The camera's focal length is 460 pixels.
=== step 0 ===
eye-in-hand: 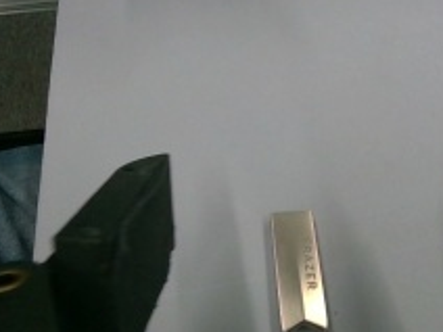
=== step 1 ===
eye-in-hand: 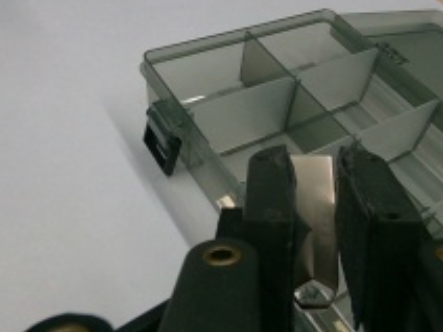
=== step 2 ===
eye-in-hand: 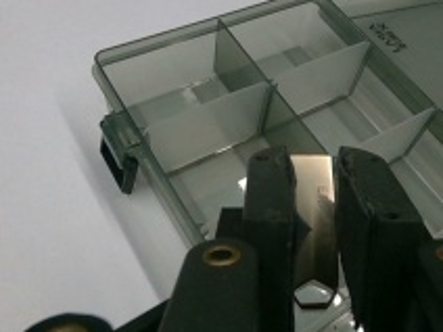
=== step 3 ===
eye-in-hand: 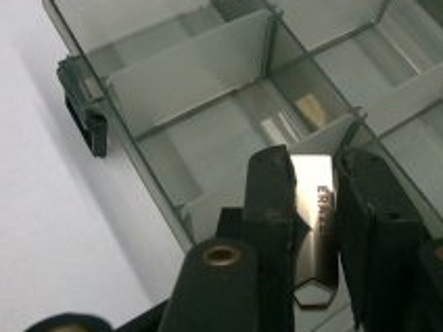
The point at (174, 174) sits 175 millimeters from the camera.
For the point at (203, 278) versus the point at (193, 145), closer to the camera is the point at (203, 278).
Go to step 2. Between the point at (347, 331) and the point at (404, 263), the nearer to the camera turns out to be the point at (404, 263).
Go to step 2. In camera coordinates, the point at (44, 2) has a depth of 285 millimeters.
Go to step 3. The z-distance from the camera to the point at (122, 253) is 164 millimeters.
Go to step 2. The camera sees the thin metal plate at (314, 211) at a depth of 92 millimeters.
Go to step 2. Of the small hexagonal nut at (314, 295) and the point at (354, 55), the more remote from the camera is the point at (354, 55).
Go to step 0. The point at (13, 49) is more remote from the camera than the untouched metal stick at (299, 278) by 1097 millimeters.
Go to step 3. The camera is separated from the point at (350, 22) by 193 millimeters.
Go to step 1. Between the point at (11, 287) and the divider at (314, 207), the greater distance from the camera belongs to the point at (11, 287).
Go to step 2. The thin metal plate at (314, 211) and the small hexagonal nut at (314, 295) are 17 millimeters apart.
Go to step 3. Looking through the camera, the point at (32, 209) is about 171 millimeters away.
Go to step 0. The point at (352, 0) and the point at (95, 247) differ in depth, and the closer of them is the point at (95, 247).
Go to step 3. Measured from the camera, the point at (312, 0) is 165 millimeters away.
